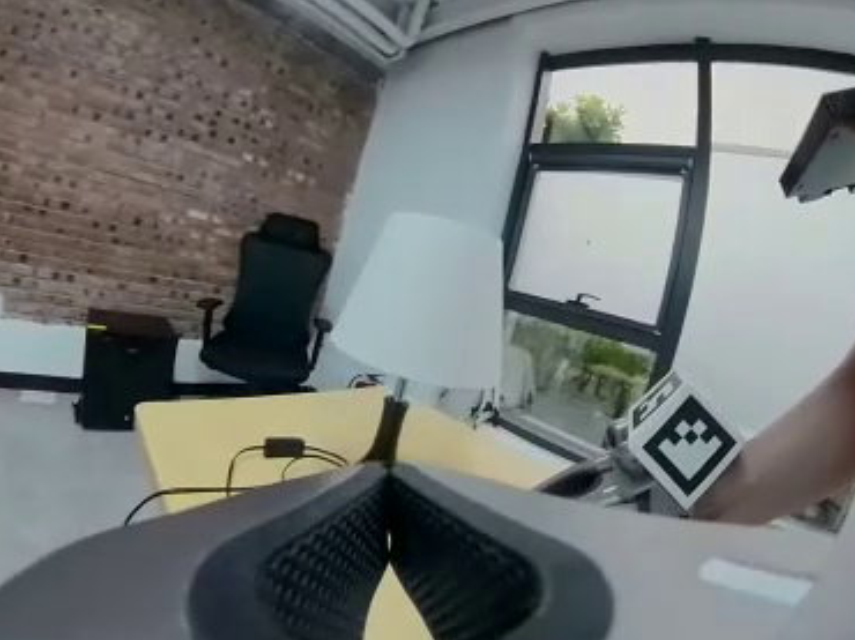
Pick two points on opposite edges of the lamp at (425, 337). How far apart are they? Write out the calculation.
Actual size ≈ 18.3 cm
Edge pixels: (333, 337), (500, 337)
Apparent size = 500 − 333 = 167 px
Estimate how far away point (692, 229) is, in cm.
123.1
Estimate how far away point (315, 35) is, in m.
2.02
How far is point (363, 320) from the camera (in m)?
0.36
